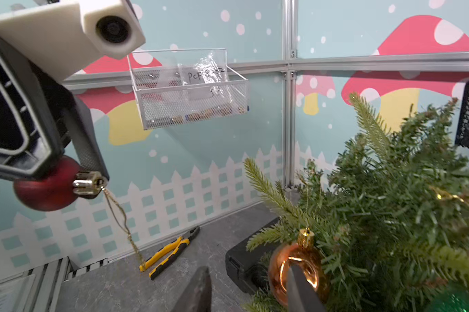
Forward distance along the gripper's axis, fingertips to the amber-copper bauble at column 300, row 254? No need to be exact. 6 cm
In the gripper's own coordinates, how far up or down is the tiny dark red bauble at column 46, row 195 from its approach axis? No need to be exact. Up: 2 cm
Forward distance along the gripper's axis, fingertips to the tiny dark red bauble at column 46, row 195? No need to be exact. 3 cm
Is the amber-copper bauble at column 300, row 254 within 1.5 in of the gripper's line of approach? No
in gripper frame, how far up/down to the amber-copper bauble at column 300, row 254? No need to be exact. Down: 5 cm
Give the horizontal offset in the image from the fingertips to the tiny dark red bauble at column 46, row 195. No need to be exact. Left: 10 cm
